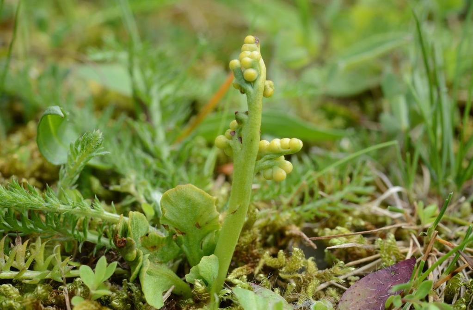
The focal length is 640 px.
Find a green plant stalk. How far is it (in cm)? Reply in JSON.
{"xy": [242, 180], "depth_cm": 7.0}
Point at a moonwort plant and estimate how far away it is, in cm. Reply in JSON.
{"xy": [248, 151], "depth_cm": 6.9}
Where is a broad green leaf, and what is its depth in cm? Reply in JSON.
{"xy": [273, 127], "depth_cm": 10.6}
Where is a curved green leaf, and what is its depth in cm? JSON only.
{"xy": [191, 220], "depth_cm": 7.4}
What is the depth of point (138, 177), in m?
0.09
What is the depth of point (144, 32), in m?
0.14
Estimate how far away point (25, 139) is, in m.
0.10
